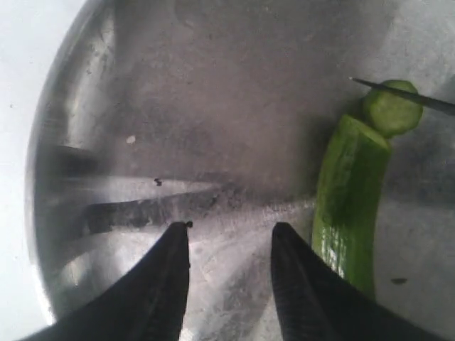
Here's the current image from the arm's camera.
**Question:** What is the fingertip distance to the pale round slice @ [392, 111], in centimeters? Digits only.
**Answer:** 8.4

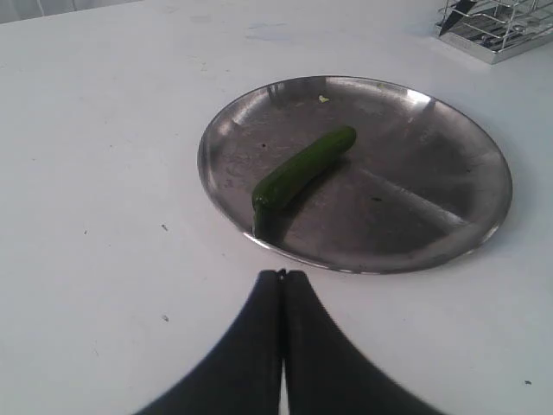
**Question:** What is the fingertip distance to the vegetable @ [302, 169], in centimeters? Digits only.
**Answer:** 20.1

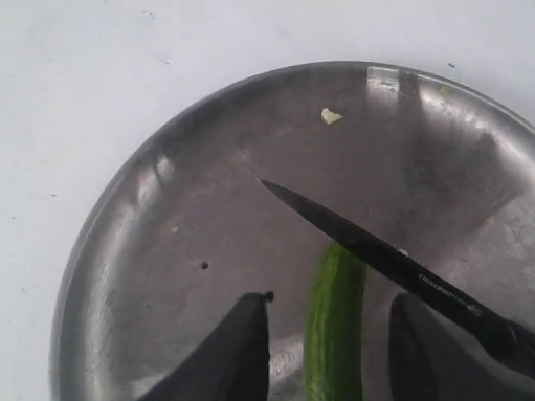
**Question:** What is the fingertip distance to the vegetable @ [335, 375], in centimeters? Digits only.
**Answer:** 9.4

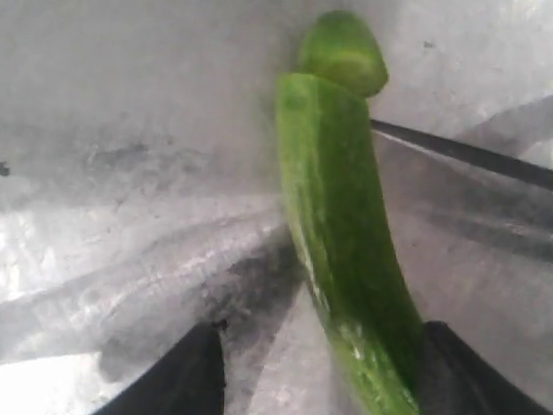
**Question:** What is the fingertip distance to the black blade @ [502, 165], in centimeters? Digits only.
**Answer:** 8.3

